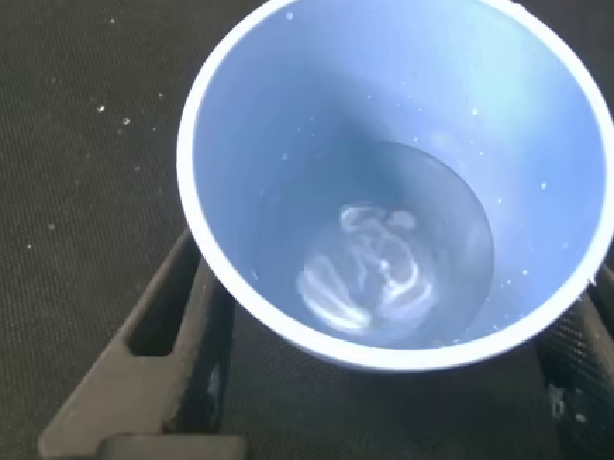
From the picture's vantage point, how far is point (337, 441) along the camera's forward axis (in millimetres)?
152

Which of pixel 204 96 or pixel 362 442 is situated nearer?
pixel 204 96

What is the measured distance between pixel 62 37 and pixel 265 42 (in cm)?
18.0

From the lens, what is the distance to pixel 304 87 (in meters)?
0.116

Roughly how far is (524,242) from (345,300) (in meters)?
0.060

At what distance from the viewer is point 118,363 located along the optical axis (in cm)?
8.0

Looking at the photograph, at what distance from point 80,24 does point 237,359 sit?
18.5cm

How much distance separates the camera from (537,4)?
221mm

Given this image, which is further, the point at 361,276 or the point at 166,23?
the point at 166,23

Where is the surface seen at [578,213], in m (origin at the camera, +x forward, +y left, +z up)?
(0.087, -0.054, 0.003)

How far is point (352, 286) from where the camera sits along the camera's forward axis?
0.149 metres

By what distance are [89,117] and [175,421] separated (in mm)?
179

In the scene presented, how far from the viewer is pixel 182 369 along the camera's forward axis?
0.258ft

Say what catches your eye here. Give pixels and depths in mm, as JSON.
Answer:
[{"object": "blue cup", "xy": [321, 92], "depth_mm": 120}]

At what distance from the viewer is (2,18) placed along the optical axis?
241 mm

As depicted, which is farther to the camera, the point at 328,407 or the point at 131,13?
the point at 131,13

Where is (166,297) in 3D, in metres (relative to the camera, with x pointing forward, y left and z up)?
(0.095, 0.028, -0.014)

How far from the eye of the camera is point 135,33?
0.230 metres
